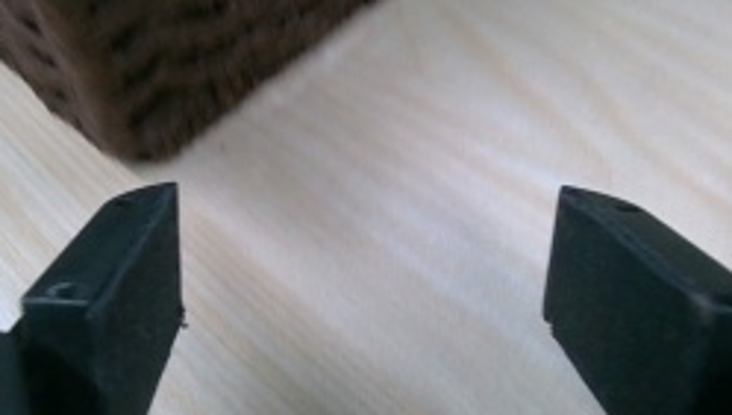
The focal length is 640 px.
**Question:** please estimate depth for the basket seen at (166, 16)
Answer in centimetres. Just the number.
**Answer:** 12.6

**Question:** Estimate how far from the lens the point at (145, 104) is. Answer in centimetres. Just the number.
**Answer:** 13.6

**Question:** please estimate depth for the point at (533, 166)
Answer in centimetres. Just the number.
**Answer:** 16.0

**Question:** Is it the point at (151, 210) or the point at (1, 189) that's closer to the camera?
**Answer:** point at (151, 210)

**Question:** Which of the point at (60, 236) and the point at (662, 316) is at the greater distance from the camera?
**Answer:** point at (60, 236)

